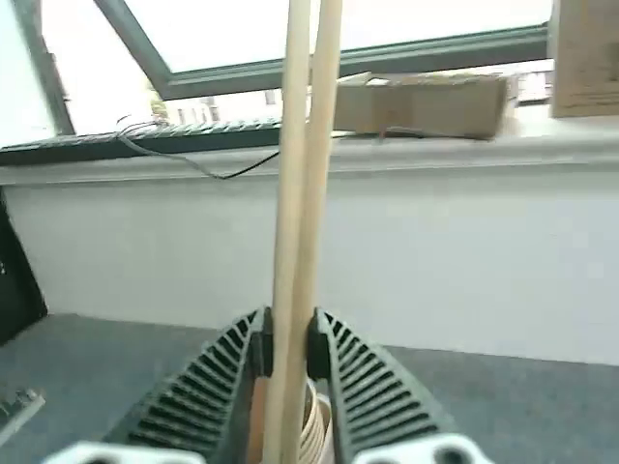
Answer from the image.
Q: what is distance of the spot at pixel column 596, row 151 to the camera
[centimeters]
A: 41.2
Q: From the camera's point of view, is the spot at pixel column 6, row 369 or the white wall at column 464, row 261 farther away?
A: spot at pixel column 6, row 369
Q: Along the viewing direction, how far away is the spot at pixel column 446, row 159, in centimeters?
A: 44.5
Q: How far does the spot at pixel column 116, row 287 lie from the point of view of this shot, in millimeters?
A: 675
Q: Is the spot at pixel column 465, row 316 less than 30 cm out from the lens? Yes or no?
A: no
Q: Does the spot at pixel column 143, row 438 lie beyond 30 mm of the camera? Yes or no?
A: yes
